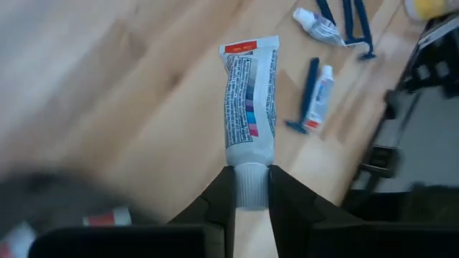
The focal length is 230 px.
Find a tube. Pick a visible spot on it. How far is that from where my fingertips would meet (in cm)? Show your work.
Where the fingertips would meet: at (252, 171), depth ≈ 11.0 cm
Tube: at (249, 56), depth ≈ 14.8 cm
Ahead = object depth - fingertip depth = 14.8 - 11.0 = 3.8 cm
Right of the fingertips ≈ 0.1 cm
Down from the fingertips ≈ -6.7 cm
Total distance = √(ahead² + right² + down²) = √(3.8² + 0.1² + (-6.7)²) = 7.7 cm
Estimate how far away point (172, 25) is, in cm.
25.1
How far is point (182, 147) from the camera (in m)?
0.257
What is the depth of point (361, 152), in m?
0.420
